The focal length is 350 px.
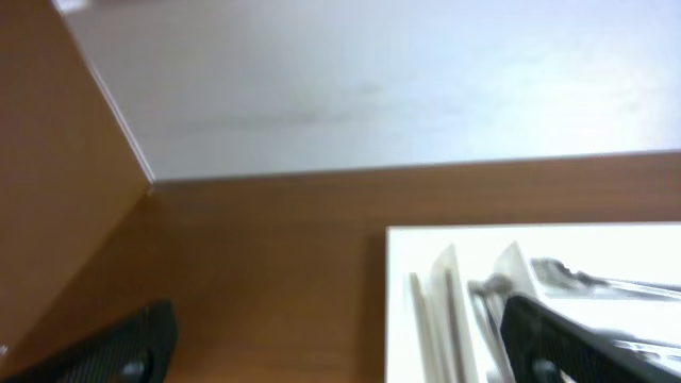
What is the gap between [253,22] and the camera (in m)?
0.566

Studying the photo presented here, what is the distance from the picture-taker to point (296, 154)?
0.721 meters

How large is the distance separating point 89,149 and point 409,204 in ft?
1.982

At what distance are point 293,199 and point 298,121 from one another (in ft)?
0.496

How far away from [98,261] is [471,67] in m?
0.734

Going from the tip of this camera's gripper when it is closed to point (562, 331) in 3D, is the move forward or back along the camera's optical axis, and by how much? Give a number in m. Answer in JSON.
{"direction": "back", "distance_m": 0.024}

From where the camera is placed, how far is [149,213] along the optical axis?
0.700m

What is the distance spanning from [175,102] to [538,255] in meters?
0.679

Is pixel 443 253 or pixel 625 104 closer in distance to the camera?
pixel 443 253

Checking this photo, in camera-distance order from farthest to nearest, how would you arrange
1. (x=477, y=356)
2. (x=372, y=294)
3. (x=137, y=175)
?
(x=137, y=175) → (x=372, y=294) → (x=477, y=356)

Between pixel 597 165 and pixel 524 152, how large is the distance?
4.93 inches

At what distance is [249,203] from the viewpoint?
0.681m

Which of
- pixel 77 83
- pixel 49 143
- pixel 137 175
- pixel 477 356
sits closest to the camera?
pixel 477 356

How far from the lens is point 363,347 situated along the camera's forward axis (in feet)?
1.395

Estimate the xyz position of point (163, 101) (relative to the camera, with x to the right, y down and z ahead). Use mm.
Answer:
(-347, -178, 671)

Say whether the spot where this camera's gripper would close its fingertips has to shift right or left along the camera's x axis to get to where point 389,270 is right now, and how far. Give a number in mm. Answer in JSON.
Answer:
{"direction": "right", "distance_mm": 64}

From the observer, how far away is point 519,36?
1.778ft

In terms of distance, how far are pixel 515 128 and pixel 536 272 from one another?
0.305m

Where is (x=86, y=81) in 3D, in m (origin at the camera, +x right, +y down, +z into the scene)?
(-0.481, -0.211, 0.646)

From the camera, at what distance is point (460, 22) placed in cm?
53.9

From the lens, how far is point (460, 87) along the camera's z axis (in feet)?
1.978

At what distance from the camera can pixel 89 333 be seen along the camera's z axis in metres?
0.494

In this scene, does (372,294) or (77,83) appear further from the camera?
(77,83)

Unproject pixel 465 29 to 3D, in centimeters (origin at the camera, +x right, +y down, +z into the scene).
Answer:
(19.7, -25.9, 54.3)

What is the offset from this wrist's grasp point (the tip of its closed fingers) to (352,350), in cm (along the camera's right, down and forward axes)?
(1.5, 16.0, 32.8)

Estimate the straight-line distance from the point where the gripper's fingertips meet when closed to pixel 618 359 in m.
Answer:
0.061

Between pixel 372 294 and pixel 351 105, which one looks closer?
pixel 372 294
